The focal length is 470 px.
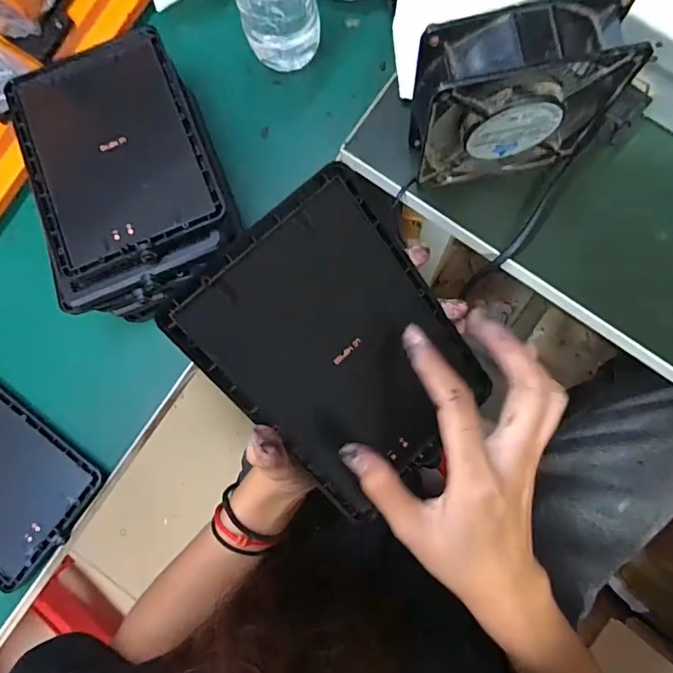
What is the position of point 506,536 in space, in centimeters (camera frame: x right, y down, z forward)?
(8.6, 10.2, 22.6)

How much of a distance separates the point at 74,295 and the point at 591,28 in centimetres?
36.1

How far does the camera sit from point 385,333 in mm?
258

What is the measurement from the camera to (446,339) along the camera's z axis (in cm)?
26.9

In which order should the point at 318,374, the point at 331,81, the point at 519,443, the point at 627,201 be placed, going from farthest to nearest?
the point at 331,81
the point at 627,201
the point at 318,374
the point at 519,443

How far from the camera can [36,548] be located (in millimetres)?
371

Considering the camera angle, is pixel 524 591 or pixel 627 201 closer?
pixel 524 591

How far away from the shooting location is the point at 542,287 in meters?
0.36

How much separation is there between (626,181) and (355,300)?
25.9 cm

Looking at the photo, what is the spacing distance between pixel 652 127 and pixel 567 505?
1.084 feet

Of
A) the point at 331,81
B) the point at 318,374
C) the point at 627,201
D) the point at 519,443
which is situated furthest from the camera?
the point at 331,81

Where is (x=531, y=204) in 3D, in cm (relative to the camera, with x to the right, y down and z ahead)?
(15.3, -10.1, 36.3)

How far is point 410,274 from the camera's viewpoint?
256 mm

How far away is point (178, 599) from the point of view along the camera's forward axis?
1.042ft

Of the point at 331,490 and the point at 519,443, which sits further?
the point at 331,490

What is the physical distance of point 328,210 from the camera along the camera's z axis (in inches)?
9.27

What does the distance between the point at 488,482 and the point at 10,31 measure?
0.48 metres

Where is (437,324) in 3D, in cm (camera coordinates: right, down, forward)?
(5.9, -0.6, 26.7)

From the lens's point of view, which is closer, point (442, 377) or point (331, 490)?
point (442, 377)

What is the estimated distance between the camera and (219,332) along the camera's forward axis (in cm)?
22.4

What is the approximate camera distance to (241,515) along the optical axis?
11.92 inches

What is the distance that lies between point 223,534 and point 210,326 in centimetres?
16.4

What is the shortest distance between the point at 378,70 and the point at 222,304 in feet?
0.94
